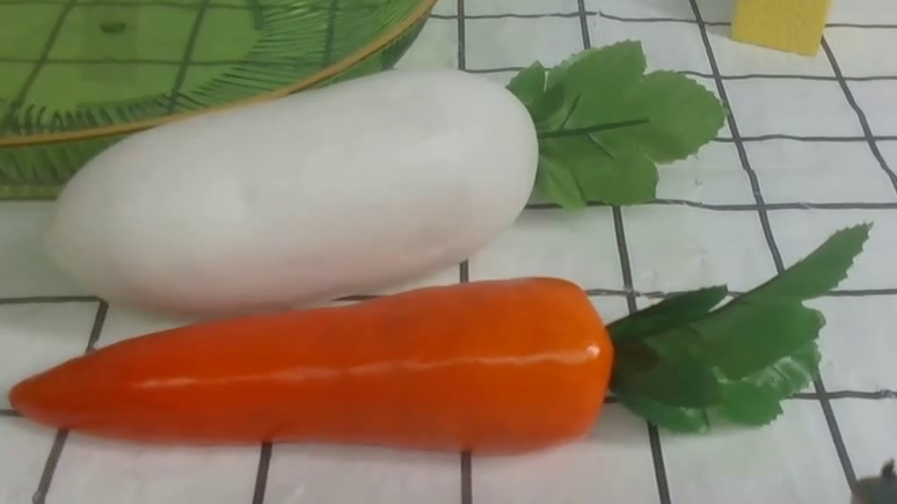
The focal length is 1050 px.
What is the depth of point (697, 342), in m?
0.261
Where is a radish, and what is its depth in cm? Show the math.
Location: (300, 188)
Edge pixels: (54, 260), (536, 146)
Size in pixels = sqrt((536 - 54)^2 + (260 - 146)^2) = 495 px
True size: about 13.2 cm
Distance = focal length * true size / size in pixels = 1050 * 13.2 / 495 = 28.0 cm
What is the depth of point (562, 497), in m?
0.261
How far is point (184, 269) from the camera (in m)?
0.271
